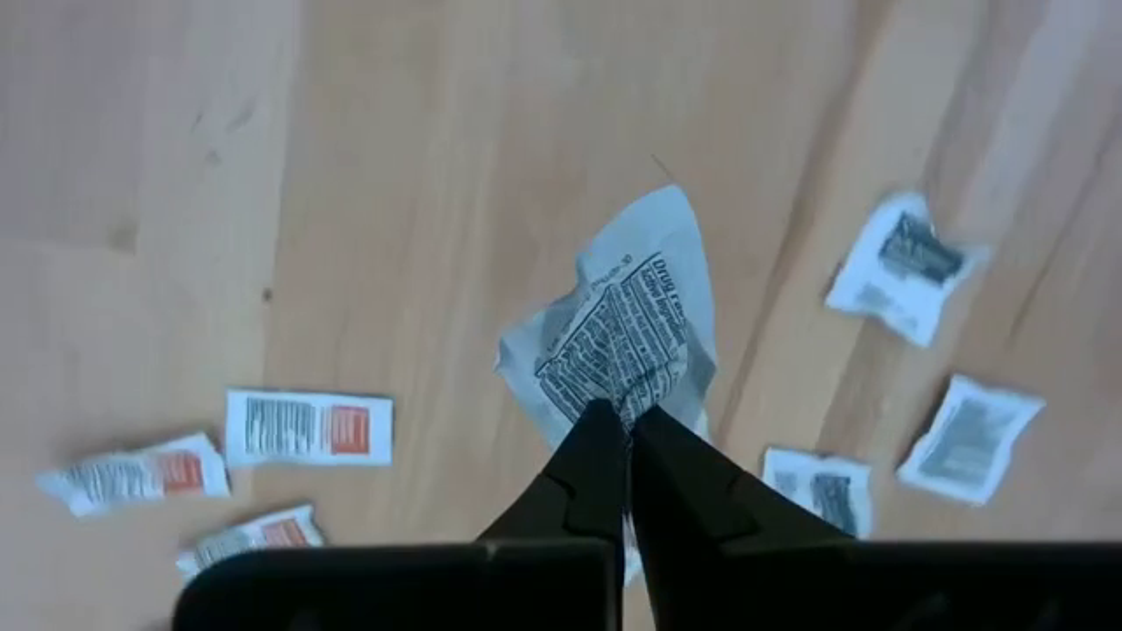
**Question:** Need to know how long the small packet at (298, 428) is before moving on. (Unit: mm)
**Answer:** approximately 64 mm

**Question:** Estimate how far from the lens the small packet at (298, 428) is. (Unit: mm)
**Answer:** approximately 224 mm

